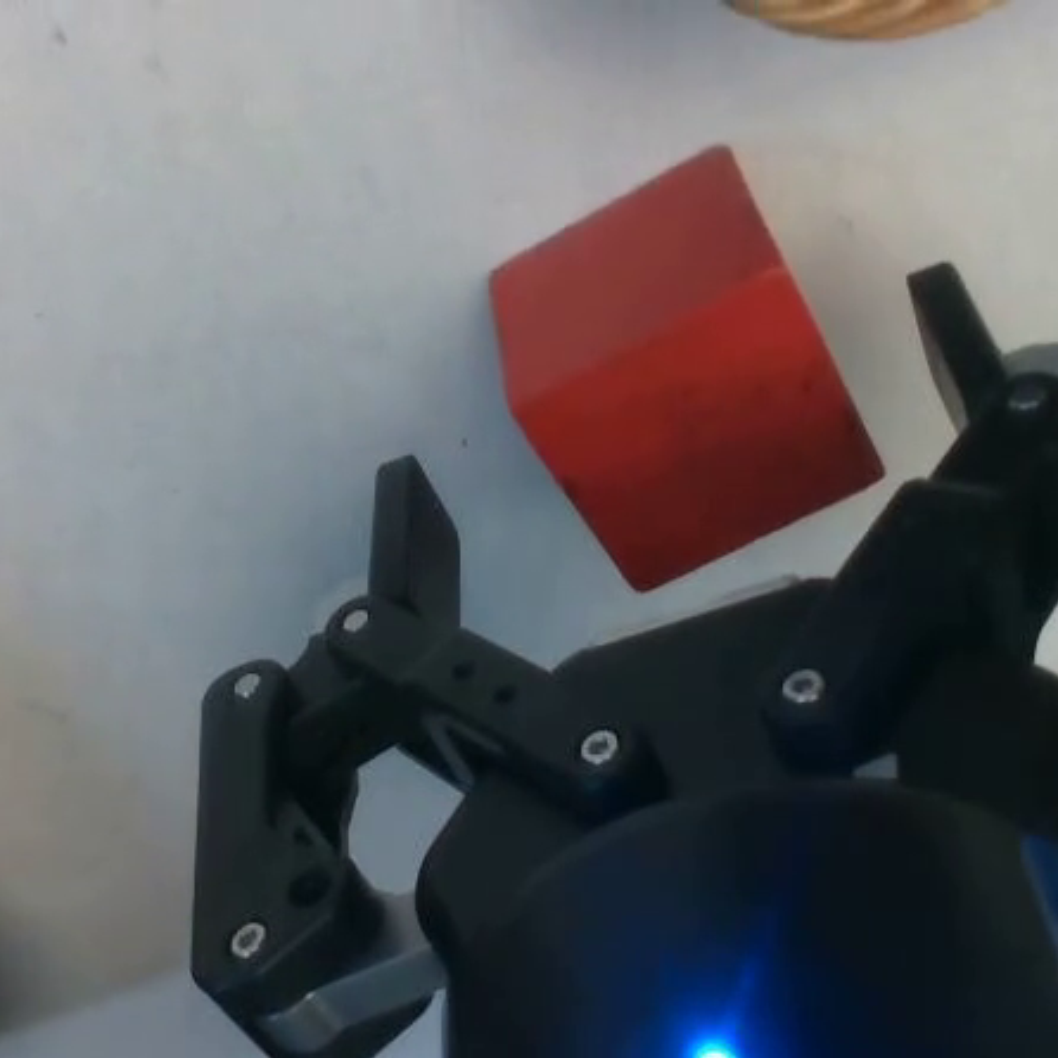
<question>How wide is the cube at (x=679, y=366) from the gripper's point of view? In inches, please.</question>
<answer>~1.9 in</answer>
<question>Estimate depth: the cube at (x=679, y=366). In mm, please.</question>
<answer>~232 mm</answer>
